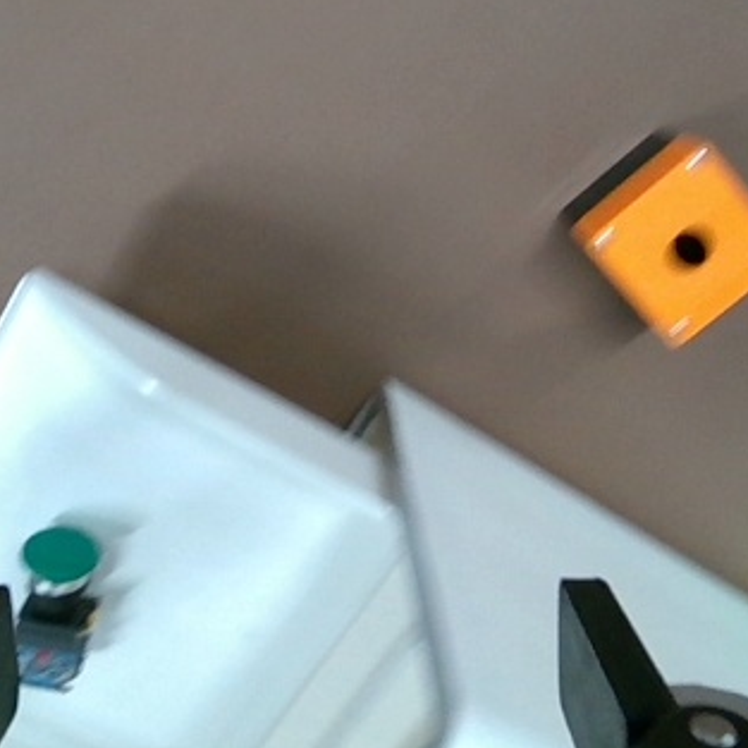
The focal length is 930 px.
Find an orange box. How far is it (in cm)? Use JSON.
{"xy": [667, 223], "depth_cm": 45.7}
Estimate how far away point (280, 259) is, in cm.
52.3
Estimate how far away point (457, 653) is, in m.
0.301
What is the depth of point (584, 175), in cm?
51.2
